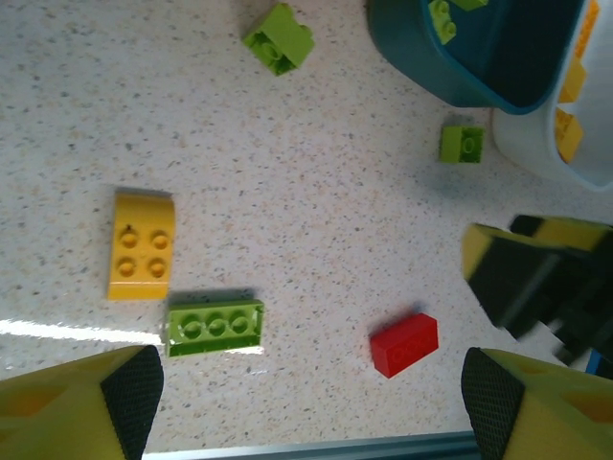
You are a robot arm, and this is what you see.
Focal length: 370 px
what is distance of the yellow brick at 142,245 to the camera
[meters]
~0.20 meters

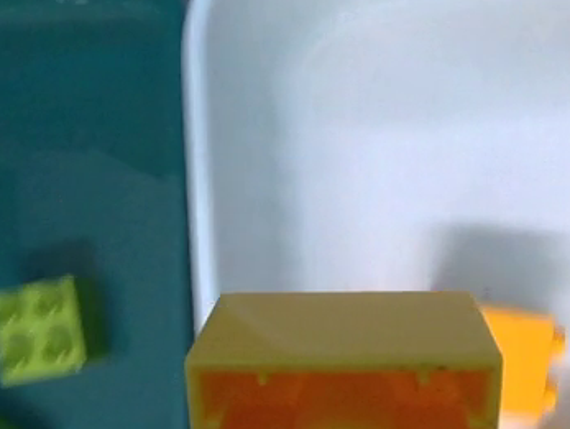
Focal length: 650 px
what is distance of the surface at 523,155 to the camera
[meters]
~0.22 meters

